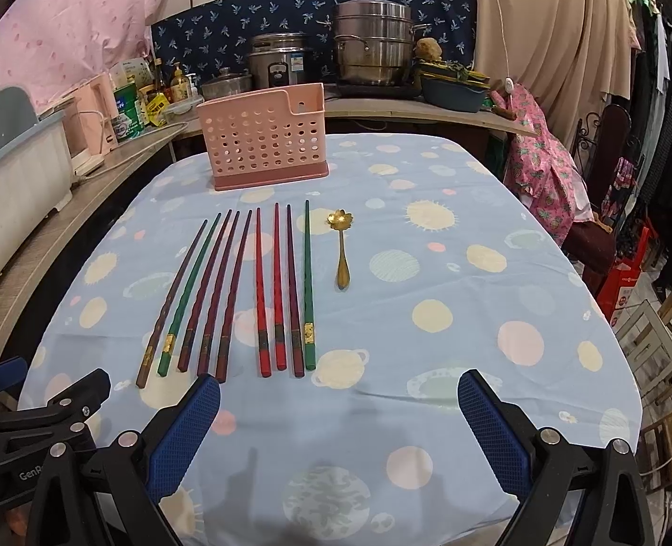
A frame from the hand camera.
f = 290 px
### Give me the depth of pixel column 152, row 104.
I'd say 83.2 centimeters.

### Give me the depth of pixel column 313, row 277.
I'd say 28.1 centimeters.

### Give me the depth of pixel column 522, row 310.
I'd say 23.5 centimeters.

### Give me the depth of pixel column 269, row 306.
I'd say 25.7 centimeters.

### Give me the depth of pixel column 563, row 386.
I'd say 17.4 centimeters.

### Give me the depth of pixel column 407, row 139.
I'd say 59.2 centimeters.

